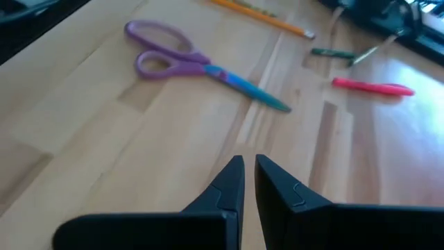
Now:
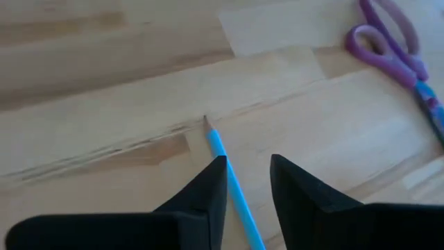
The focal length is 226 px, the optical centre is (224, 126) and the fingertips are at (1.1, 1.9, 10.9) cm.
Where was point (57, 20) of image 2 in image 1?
out of view
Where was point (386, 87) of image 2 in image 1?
[188, 85]
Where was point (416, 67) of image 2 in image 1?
[196, 58]
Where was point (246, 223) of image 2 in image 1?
out of view
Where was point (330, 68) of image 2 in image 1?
[139, 102]
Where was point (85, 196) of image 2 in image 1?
out of view
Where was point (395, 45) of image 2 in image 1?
[173, 53]
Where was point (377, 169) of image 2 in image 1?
[217, 144]
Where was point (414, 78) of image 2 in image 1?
[201, 66]
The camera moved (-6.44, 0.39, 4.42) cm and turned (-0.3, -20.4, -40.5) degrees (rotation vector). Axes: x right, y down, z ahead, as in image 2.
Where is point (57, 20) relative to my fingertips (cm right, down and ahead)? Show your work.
In image 1: out of view, so can't triangulate
Depth by eye ≈ 15.0 cm
Right of the camera ≈ -11.3 cm
Down from the camera ≈ -7.1 cm
Offset = (right, down, depth) - fingertips = (-11.3, -7.1, 15.0) - (1.1, 1.9, 10.9) = (-12.4, -9.0, 4.1) cm
Would the fingertips close on that exact spot? no
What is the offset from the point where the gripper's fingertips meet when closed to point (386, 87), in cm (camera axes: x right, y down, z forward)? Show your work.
In image 1: (188, 85)
Lens distortion: small
With the camera's turn undone = (188, 85) rotated by (0.3, 20.4, 40.5) degrees = (300, 97)
Parallax in x = 300 - 386 = -86 px
Pixels from centre = 300 - 224 = 76 px
Depth = (focal length * move right - pixels from centre * move ahead) / parallax = (226 * (-6.44) - 76 * 4.42) / (-86) = (-1455.44 - 335.92) / (-86) = -1791.36 / (-86) = 20.8 cm
Right of the camera ≈ 15.0 cm
Down from the camera ≈ -3.7 cm
Offset = (right, down, depth) - fingertips = (15.0, -3.7, 20.8) - (1.1, 1.9, 10.9) = (13.9, -5.6, 9.9) cm
Would the fingertips close on that exact spot? no
